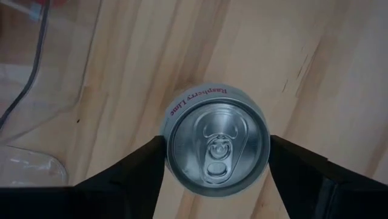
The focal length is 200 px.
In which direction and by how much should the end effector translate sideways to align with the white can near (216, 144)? Right 1 millimetre
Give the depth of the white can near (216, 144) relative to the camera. 103 millimetres
